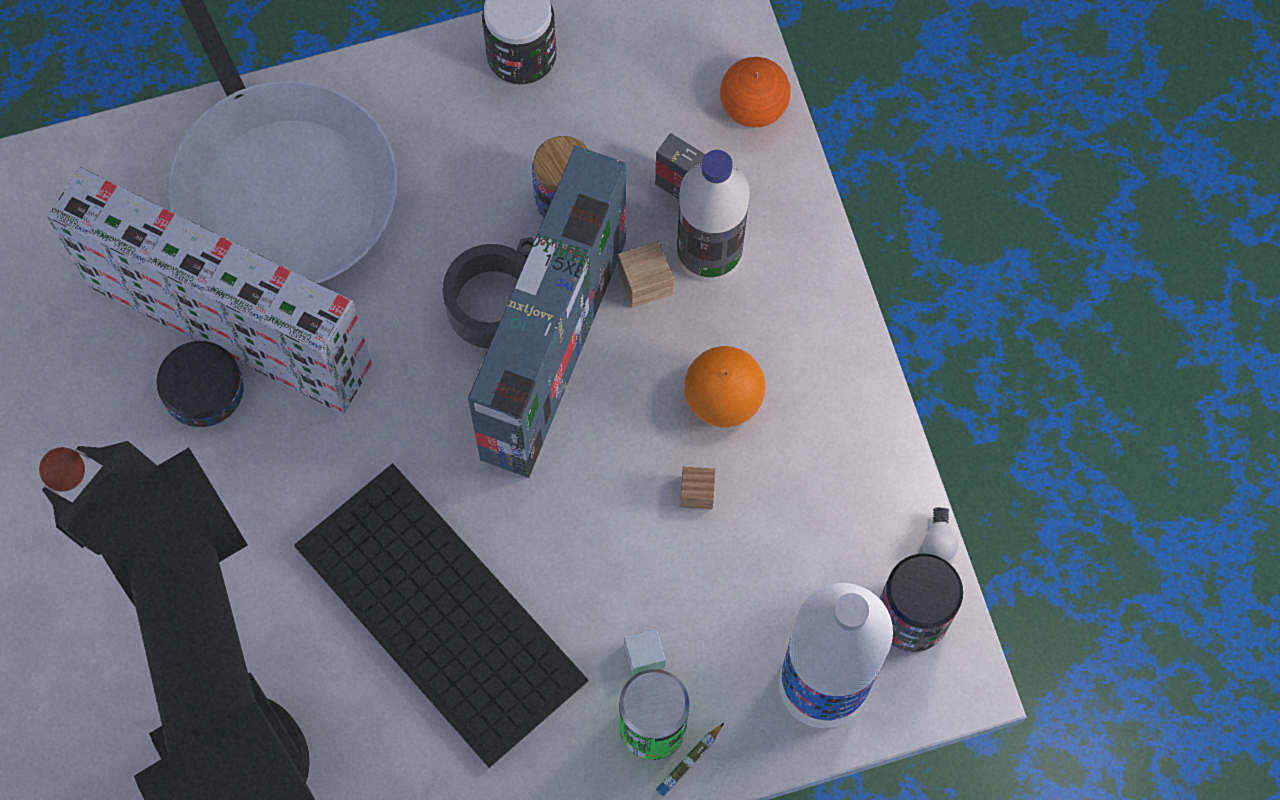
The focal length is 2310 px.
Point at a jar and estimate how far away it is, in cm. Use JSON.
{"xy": [519, 39], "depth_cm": 241.6}
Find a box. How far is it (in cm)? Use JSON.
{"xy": [550, 312], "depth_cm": 221.5}
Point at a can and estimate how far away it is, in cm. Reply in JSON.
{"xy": [653, 714], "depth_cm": 216.6}
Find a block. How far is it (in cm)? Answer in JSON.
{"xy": [697, 487], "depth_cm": 233.1}
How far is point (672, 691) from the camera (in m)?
2.174
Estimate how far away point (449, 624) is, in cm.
230.1
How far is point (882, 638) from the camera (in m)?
2.060
